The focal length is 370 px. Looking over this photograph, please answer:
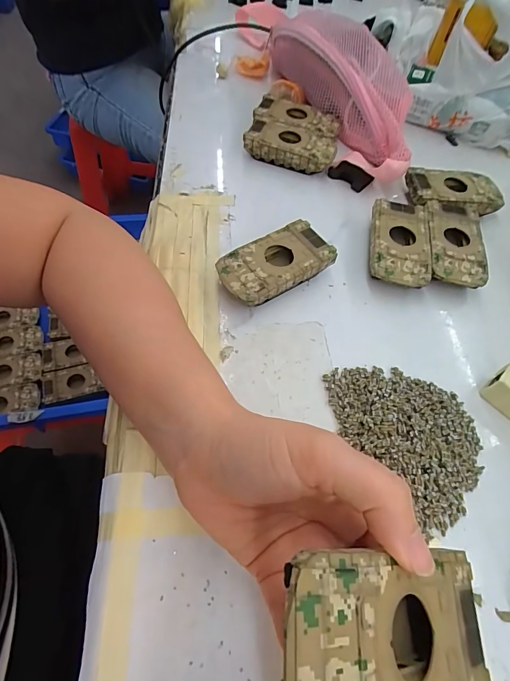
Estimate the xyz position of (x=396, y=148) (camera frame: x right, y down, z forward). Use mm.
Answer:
(152, -206, 392)

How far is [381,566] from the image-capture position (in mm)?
124

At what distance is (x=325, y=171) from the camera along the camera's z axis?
0.399 metres

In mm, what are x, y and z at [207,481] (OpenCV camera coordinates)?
(-21, 63, 164)

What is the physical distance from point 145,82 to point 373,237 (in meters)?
0.728

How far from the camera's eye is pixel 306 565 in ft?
0.361

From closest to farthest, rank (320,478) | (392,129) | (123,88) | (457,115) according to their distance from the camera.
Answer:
(320,478) < (392,129) < (457,115) < (123,88)

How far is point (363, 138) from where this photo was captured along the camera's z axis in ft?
1.386

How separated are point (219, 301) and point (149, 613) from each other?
8.39 inches

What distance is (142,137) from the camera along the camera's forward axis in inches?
31.39

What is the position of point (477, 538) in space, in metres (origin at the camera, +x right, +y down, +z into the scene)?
(0.139, 0.123, 0.228)

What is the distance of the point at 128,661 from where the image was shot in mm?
185

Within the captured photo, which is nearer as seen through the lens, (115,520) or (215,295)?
(115,520)

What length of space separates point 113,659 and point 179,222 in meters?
0.320

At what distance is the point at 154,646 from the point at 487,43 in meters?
0.650

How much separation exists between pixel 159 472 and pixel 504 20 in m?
0.597

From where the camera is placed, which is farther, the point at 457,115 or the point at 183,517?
the point at 457,115

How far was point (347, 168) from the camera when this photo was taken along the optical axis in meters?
0.386

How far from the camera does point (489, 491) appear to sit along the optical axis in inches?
9.57

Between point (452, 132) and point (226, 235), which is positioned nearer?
point (226, 235)

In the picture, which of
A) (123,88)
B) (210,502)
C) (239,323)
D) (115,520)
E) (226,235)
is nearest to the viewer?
(210,502)

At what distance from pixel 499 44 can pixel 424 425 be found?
49.2 cm

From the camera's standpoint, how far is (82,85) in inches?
31.19
